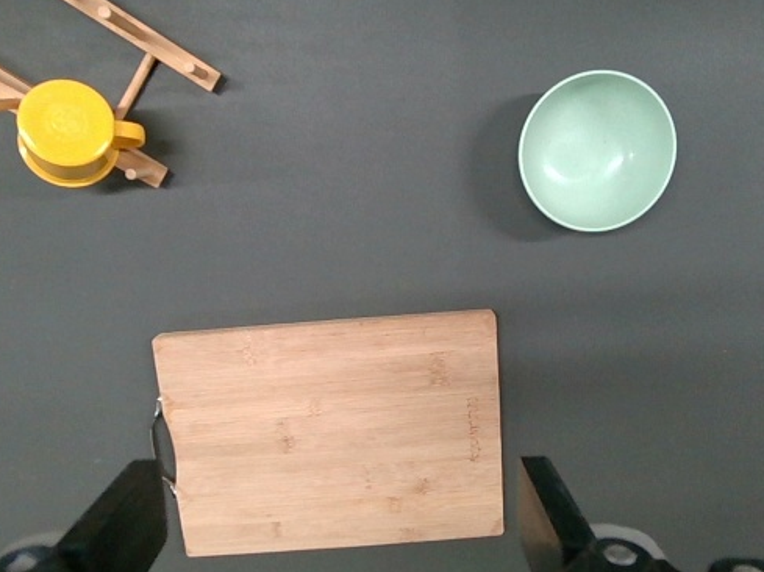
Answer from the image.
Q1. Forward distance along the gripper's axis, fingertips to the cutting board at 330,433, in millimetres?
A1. 425 millimetres

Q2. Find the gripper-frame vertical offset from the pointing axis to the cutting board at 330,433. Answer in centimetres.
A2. 14.0 centimetres down

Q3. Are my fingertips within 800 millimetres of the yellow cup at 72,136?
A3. Yes

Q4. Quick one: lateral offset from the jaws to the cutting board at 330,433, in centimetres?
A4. 4.1 centimetres left

